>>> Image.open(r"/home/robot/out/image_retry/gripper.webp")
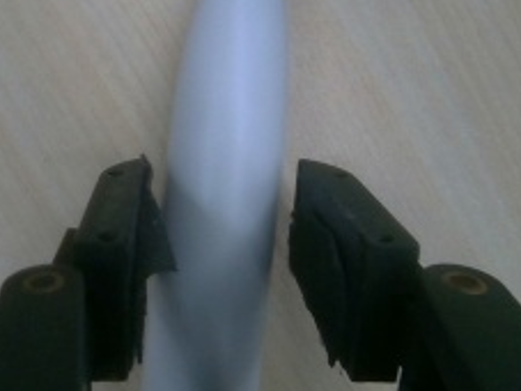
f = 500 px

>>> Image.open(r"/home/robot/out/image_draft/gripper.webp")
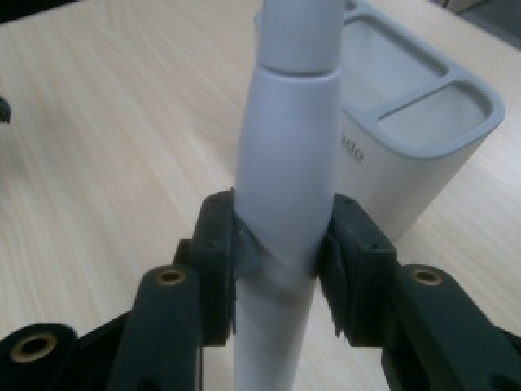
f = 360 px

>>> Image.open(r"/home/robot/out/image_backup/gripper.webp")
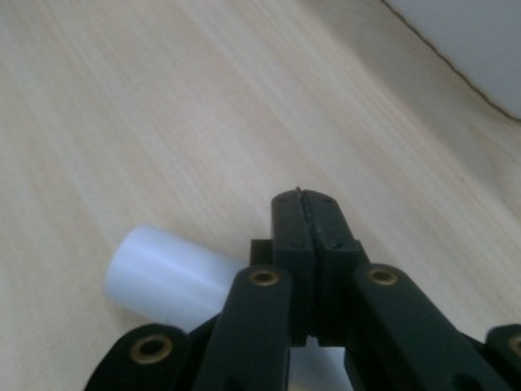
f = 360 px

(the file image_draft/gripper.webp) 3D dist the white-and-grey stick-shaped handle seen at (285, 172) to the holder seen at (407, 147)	11 centimeters
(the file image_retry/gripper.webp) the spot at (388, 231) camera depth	8 centimeters
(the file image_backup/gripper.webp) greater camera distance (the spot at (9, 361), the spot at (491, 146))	The spot at (491, 146)
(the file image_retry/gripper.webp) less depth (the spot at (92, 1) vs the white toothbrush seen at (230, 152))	The white toothbrush seen at (230, 152)
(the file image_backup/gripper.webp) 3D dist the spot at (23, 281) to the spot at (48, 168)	4 centimeters
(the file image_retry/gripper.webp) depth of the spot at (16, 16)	11 centimeters
